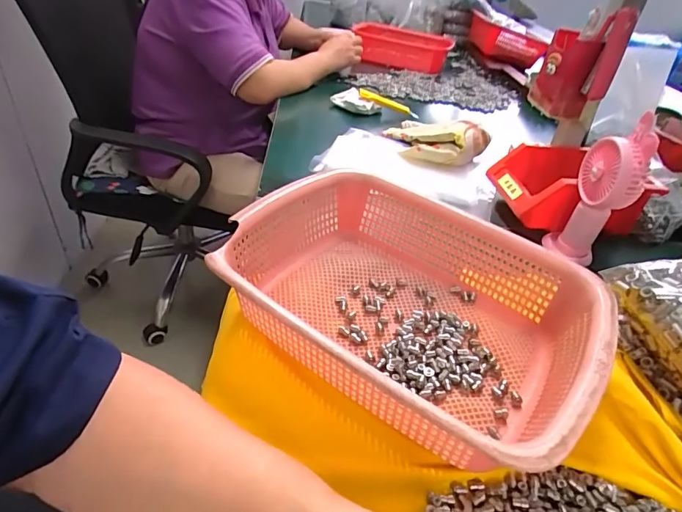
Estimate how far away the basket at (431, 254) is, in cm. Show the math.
Edges: (248, 206), (588, 424)
True size ≈ 34.2 cm
Size in the image = √((588 - 248)² + (424 - 206)²) = 404 px
Focal length ≈ 440 px
Distance from the camera = focal length · true size / size in the image = 440 · 34.2 / 404 = 37.2 cm
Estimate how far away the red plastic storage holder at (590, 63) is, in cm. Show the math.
Edges: (621, 7), (570, 119)
True size ≈ 16.3 cm
Size in the image = √((621 - 570)² + (119 - 7)²) = 123 px
Distance from the camera = focal length · true size / size in the image = 440 · 16.3 / 123 = 58.3 cm
